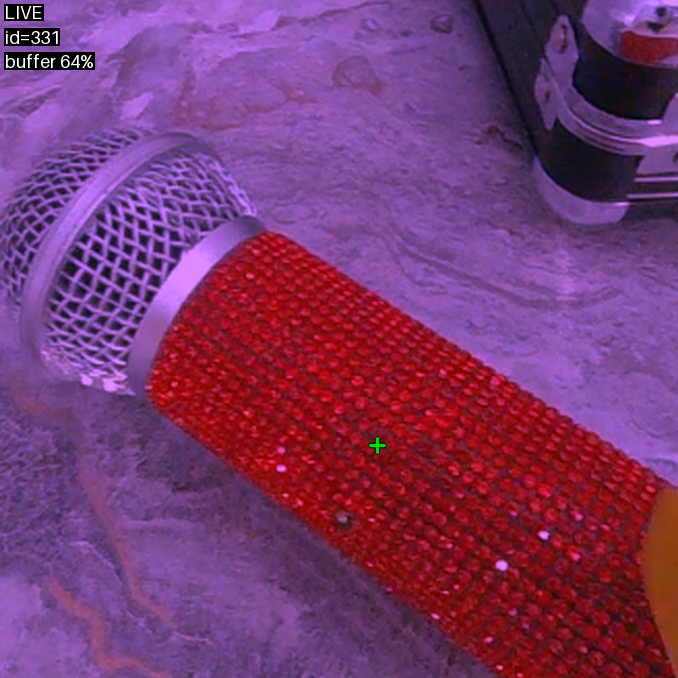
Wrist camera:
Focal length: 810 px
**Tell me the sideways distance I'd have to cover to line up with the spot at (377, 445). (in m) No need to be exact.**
I need to move sideways to line up with the spot at (377, 445), and the move is 0.02 metres to the right.

